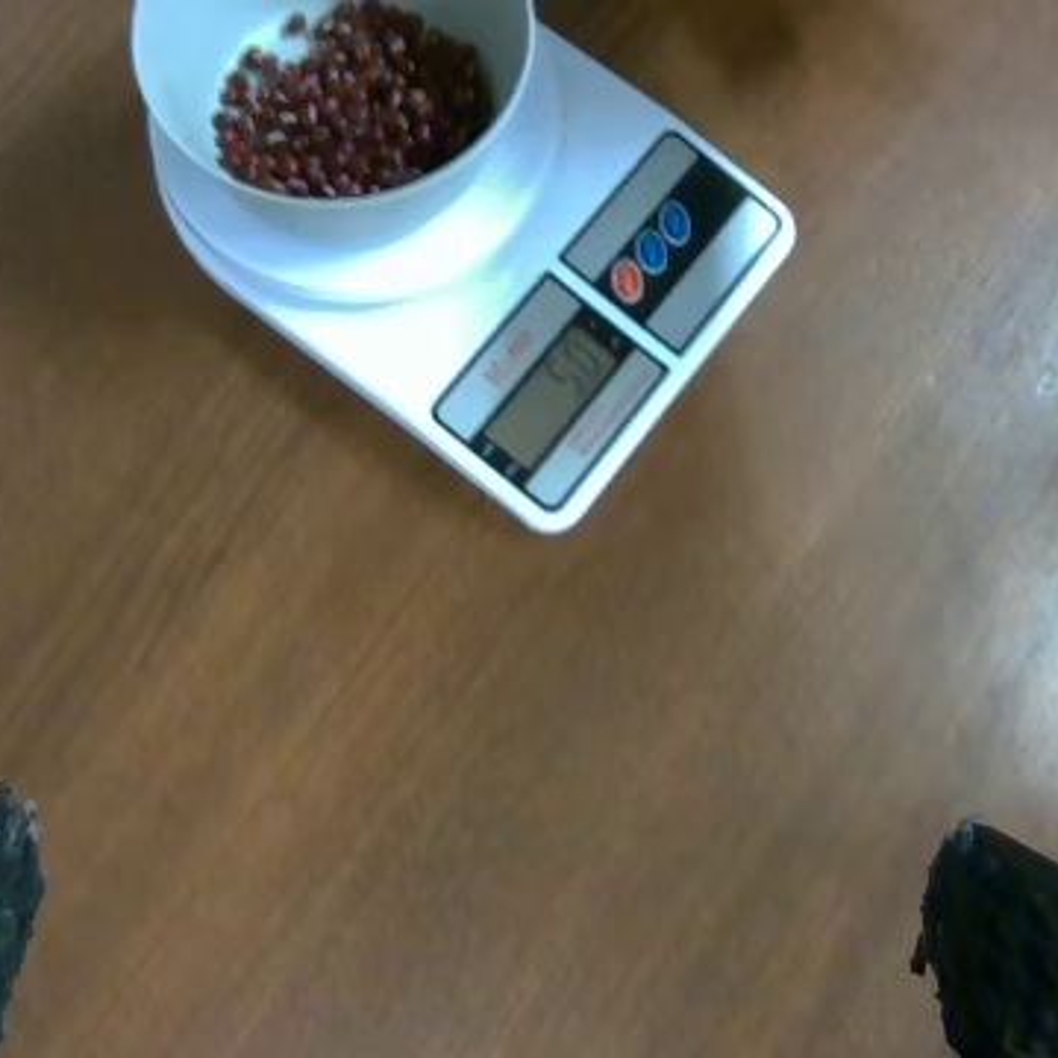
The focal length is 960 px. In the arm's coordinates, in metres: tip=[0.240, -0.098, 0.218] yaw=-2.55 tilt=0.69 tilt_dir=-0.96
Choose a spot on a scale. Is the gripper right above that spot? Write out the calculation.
Scale: pixel (518, 321)
Where the gripper would land: (502, 789)
Offset right in the image ≈ 0.004 m
Offset up in the image ≈ 0.157 m
Image right, in the arm's axes = (cos(yaw), sin(yaw)) = (cos(-2.55), sin(-2.55)) = (-0.830, -0.558)
Image up, in the arm's axes = (-sin(yaw), cos(yaw)) = (0.558, -0.830)
Move = offset right × image right + offset up × image up = 0.004 × (-0.830, -0.558) + 0.157 × (0.558, -0.830) = (0.084, -0.133) m
Target = tip + move = (0.240, -0.098) + (0.084, -0.133) = (0.324, -0.231) m
Distance to move = √(0.084² + (-0.133)²) = 0.157 m
Lined up (within 0.02 m)? 0.157 ≥ 0.02, so no
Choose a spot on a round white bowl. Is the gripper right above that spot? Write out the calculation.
Round white bowl: pixel (180, 72)
Where the gripper would land: (502, 789)
Offset right in the image ≈ -0.103 m
Offset up in the image ≈ 0.221 m
Image right, in the arm's axes = (cos(yaw), sin(yaw)) = (cos(-2.55), sin(-2.55)) = (-0.830, -0.558)
Image up, in the arm's axes = (-sin(yaw), cos(yaw)) = (0.558, -0.830)
Move = offset right × image right + offset up × image up = -0.103 × (-0.830, -0.558) + 0.221 × (0.558, -0.830) = (0.209, -0.126) m
Target = tip + move = (0.240, -0.098) + (0.209, -0.126) = (0.449, -0.224) m
Distance to move = √(0.209² + (-0.126)²) = 0.244 m
Lined up (within 0.02 m)? 0.244 ≥ 0.02, so no
